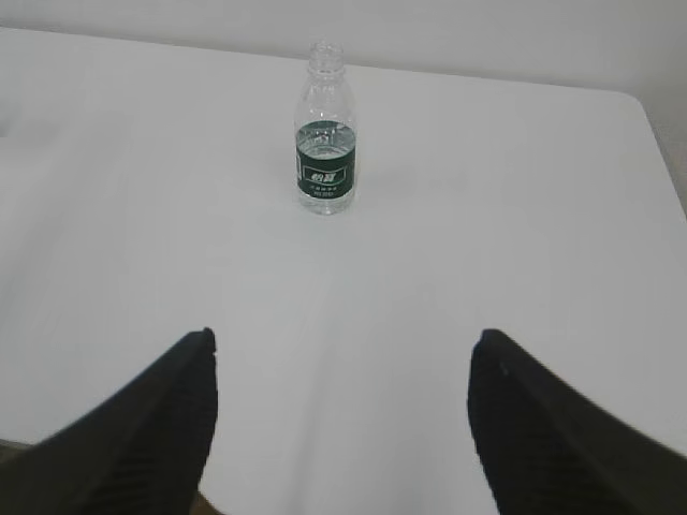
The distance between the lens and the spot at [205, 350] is 0.106 metres.
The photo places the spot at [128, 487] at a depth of 0.072 metres.
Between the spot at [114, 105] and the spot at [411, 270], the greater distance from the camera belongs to the spot at [114, 105].
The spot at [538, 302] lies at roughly 0.493 metres from the camera.
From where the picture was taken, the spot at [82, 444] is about 0.073 metres away.
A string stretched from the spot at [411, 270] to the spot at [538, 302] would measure 0.120 metres.
